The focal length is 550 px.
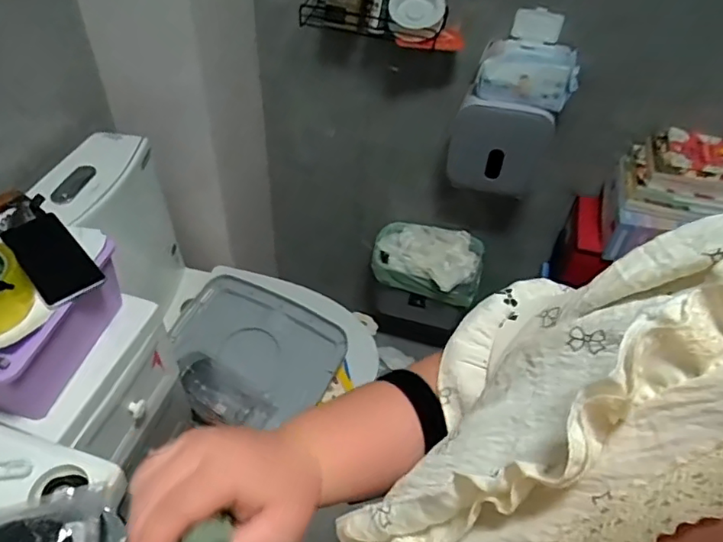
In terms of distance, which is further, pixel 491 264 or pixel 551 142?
pixel 491 264

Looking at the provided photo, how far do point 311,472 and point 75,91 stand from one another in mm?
1084

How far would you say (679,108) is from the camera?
1181mm

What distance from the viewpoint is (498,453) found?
0.885 feet

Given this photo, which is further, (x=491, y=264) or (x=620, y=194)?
(x=491, y=264)

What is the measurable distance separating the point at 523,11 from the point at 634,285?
41.08 inches

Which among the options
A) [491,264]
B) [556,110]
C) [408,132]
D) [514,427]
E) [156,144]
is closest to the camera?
[514,427]

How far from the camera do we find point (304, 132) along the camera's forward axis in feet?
4.727

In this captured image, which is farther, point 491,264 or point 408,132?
point 491,264

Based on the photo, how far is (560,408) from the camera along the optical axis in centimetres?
25.9

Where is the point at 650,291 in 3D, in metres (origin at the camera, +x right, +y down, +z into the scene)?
(0.134, 0.009, 0.270)

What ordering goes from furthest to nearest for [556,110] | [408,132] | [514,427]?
[408,132]
[556,110]
[514,427]

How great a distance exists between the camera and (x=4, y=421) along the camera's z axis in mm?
657

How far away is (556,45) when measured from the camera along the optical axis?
1.143m

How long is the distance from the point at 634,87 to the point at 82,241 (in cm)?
102.9

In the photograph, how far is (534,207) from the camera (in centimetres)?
136.8

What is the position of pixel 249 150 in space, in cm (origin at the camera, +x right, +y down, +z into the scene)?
(-29.1, -31.1, 140.7)

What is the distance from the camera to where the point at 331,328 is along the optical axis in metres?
1.059

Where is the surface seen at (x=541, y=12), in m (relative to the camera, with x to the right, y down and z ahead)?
(0.360, -0.520, 1.146)

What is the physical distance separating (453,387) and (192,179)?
1.167 metres

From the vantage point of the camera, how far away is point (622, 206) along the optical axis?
1153 mm

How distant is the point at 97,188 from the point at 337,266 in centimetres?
82.5

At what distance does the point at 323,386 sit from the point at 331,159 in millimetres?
702
